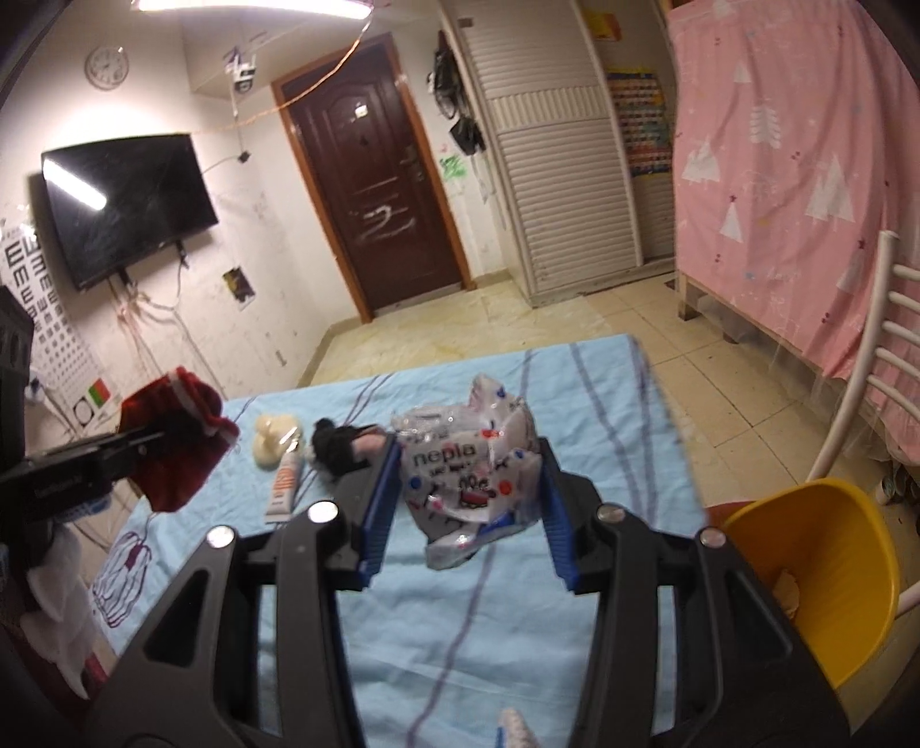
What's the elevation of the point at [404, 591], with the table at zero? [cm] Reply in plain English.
It's 0.0 cm up.
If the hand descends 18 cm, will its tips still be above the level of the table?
No.
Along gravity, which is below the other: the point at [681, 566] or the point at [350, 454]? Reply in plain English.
The point at [350, 454] is lower.
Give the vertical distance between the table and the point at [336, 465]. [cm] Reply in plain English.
It's 2.0 cm up.
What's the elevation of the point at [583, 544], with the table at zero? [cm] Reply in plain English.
It's 10.1 cm up.
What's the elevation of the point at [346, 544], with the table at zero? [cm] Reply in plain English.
It's 11.7 cm up.
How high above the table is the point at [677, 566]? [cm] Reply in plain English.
It's 9.8 cm up.
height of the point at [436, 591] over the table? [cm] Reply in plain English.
It's 0.0 cm up.
